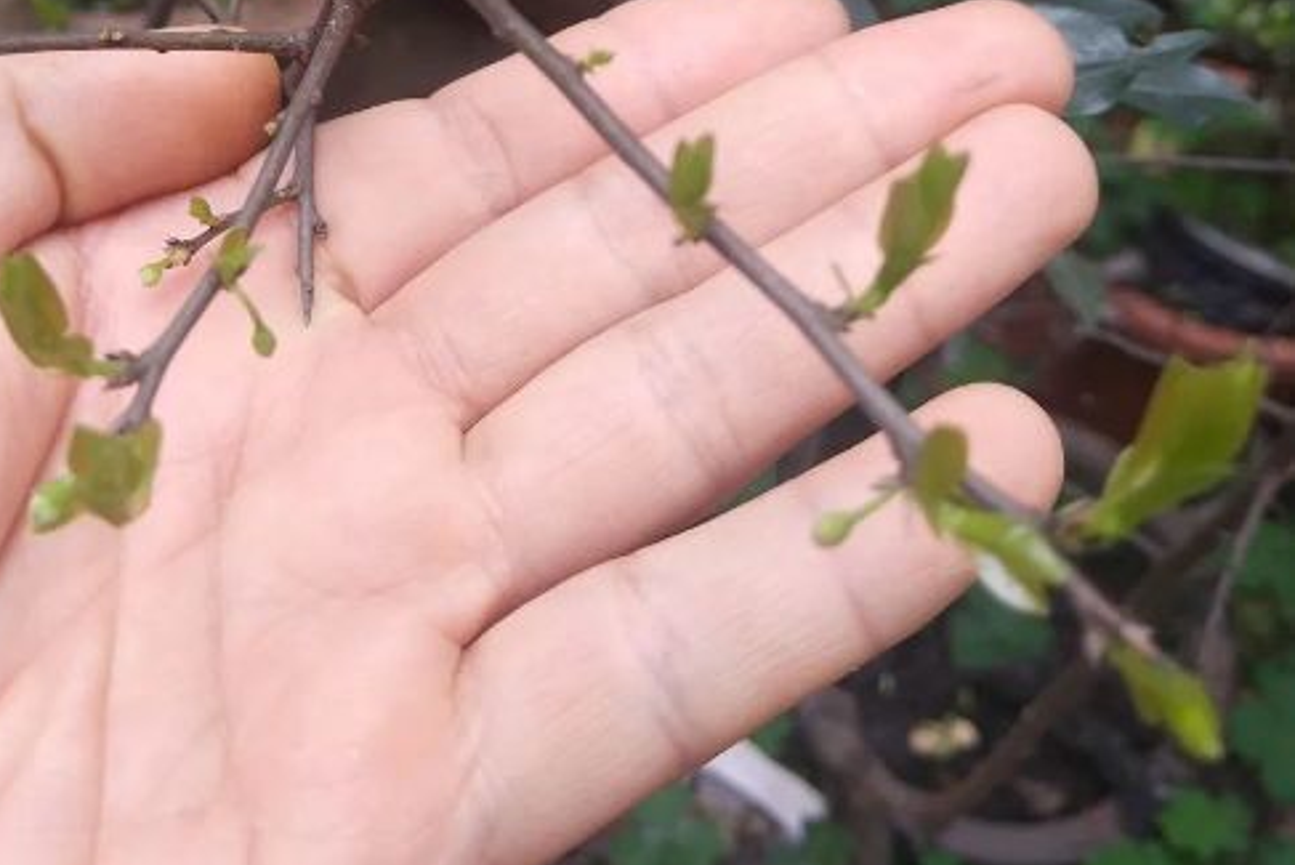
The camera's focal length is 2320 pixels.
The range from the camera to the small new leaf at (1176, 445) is 20.2 centimetres.
